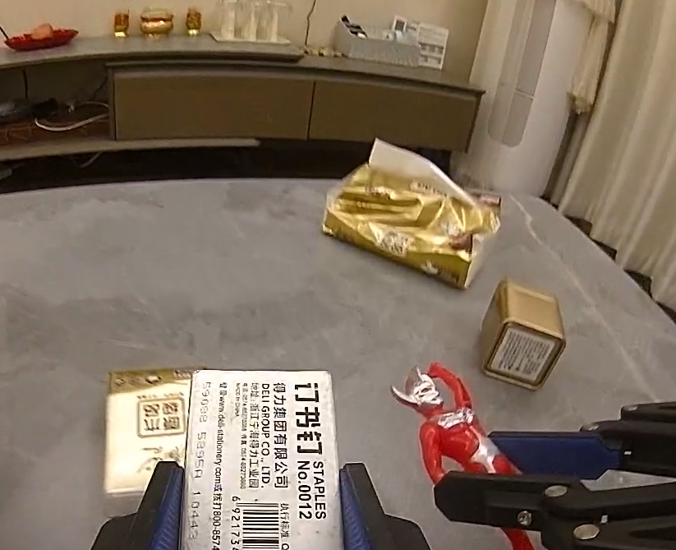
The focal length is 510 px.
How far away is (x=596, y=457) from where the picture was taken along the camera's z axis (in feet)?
0.551

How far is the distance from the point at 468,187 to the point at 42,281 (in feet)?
5.510

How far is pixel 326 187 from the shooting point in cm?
52.7

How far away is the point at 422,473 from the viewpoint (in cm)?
24.8

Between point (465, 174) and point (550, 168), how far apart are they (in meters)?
0.348

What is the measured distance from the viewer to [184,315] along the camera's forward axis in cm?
31.7

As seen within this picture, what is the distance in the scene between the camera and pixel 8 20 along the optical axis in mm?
1248

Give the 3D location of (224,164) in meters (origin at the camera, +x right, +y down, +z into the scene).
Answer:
(-0.359, -0.365, 1.599)

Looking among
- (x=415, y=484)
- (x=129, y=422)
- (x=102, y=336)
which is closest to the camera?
(x=129, y=422)

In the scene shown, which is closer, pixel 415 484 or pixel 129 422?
pixel 129 422

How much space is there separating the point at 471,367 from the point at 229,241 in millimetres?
213

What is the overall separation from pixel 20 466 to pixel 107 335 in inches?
4.21

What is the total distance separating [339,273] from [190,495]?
0.972ft

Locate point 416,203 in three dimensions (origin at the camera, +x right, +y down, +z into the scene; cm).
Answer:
(6.7, -6.0, 41.9)

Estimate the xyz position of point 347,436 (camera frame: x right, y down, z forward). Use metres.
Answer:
(0.006, 0.085, 0.259)

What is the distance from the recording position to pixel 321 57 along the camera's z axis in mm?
1516

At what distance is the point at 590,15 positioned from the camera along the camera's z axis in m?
1.435

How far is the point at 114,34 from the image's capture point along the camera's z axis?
141.9cm

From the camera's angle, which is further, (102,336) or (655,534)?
(102,336)

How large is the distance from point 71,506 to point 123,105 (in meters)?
1.300

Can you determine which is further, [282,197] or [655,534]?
[282,197]

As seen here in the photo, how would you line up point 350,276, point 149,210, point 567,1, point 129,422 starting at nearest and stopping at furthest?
1. point 129,422
2. point 350,276
3. point 149,210
4. point 567,1

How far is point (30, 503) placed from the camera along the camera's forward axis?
0.603 ft
